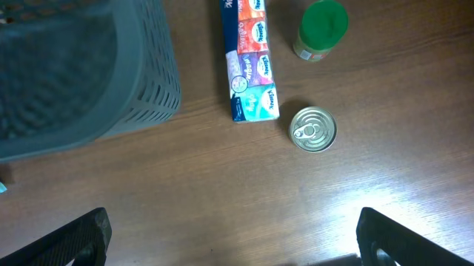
> To set a sponge in the same half of the image as the green-lidded jar, should the robot put it in the right or left half?
1: left 2: right
2
> Someone directly in front of the camera, looking back at it, wants to face the green-lidded jar. Should they turn right or left?
1: left 2: right
1
